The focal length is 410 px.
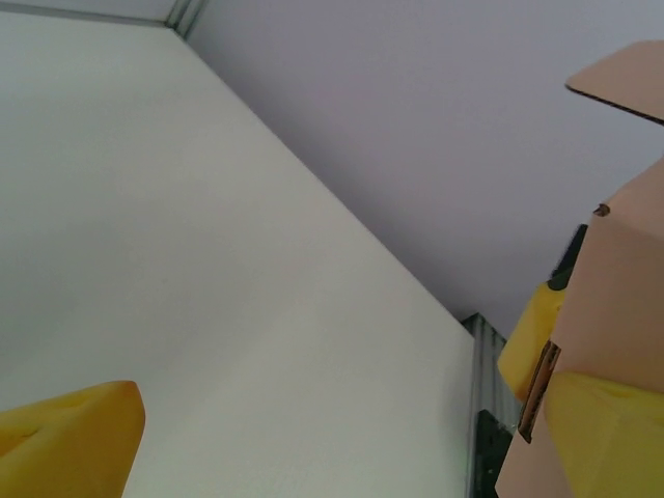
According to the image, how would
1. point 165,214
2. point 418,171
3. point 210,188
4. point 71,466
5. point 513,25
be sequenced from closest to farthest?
point 71,466 < point 165,214 < point 210,188 < point 513,25 < point 418,171

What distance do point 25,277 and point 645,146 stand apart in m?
0.71

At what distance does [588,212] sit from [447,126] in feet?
0.81

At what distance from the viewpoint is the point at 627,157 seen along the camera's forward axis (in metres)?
0.56

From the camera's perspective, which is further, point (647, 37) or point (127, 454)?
point (647, 37)

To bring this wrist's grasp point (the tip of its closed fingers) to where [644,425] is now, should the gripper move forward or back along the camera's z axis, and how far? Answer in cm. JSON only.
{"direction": "back", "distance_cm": 2.8}

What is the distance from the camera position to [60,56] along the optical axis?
0.43 meters

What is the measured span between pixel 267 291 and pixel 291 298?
0.03 metres

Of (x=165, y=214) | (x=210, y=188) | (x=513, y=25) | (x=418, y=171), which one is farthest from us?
(x=418, y=171)

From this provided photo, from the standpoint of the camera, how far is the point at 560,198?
23.91 inches

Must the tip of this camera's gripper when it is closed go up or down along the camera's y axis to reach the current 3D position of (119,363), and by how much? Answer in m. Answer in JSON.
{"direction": "down", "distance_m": 0.046}

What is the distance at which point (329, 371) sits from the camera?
418 mm

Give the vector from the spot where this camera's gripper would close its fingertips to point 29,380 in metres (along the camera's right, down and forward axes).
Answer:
(-0.183, 0.045, 0.151)

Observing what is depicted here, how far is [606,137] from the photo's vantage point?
0.56 metres

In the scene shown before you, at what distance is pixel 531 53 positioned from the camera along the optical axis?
0.55 m

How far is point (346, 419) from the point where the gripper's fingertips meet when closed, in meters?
0.33

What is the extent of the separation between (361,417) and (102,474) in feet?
1.19

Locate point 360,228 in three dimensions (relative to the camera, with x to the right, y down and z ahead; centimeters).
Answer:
(5.2, -3.3, 66.4)

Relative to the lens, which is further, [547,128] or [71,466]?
[547,128]

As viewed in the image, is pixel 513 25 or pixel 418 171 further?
pixel 418 171

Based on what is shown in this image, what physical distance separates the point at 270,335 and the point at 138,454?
158 millimetres

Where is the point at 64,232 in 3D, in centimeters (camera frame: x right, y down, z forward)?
(-20.7, -1.3, 31.6)

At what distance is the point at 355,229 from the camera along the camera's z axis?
2.124 ft

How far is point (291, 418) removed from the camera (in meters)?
0.35

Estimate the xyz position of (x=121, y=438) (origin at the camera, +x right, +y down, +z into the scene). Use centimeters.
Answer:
(-4.5, 4.1, 8.7)

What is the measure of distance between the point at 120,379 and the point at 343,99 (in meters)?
0.52

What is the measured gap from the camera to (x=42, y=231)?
0.999ft
